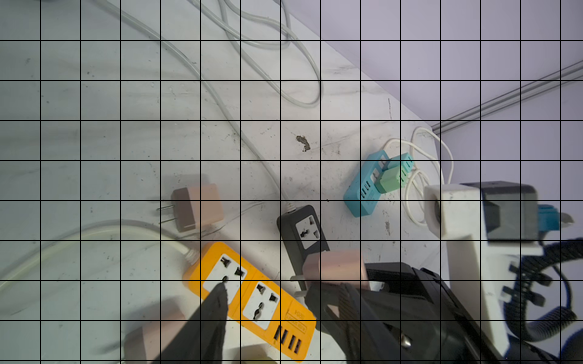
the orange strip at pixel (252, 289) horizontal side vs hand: Left.
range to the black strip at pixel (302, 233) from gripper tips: 19 centimetres.
